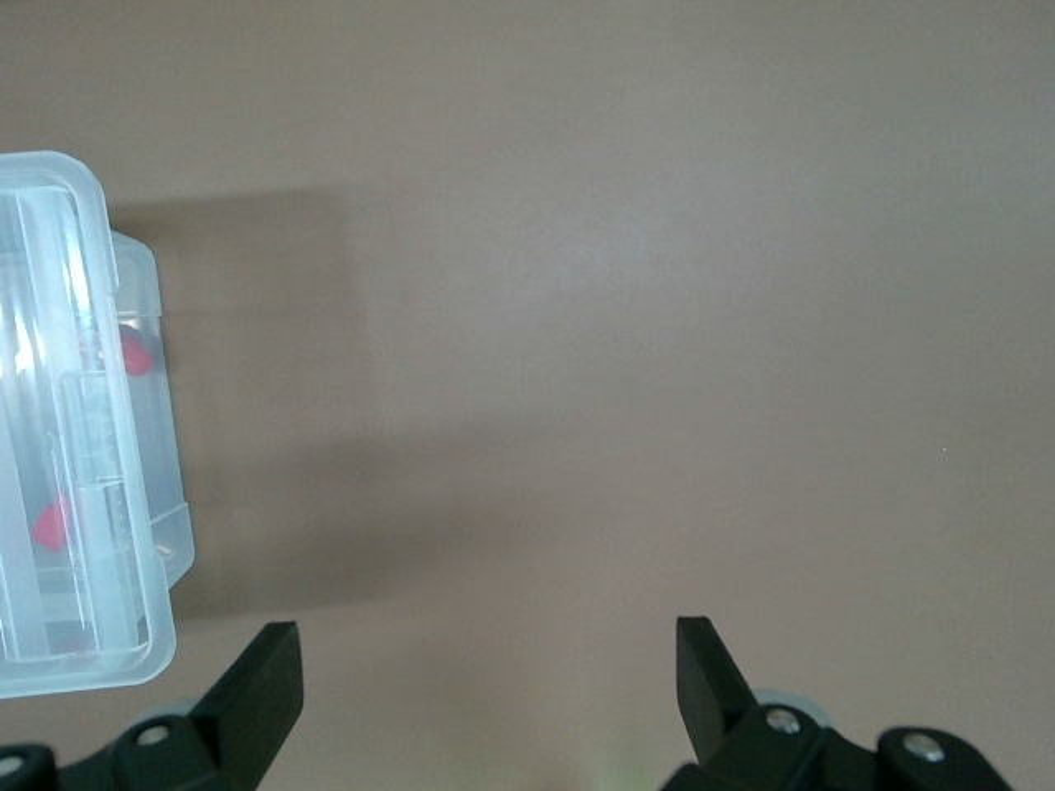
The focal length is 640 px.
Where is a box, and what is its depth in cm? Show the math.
Position in the image: (96, 544)
Opposite edges: (96, 180), (96, 688)
Apparent size = 688 − 180 = 508 px
Physical size ≈ 37.3 cm
Depth = focal length × physical size ÷ apparent size = 640 × 37.3 ÷ 508 = 47.0 cm
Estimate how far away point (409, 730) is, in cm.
67.8
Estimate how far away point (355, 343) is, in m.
0.632
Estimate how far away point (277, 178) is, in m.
0.613
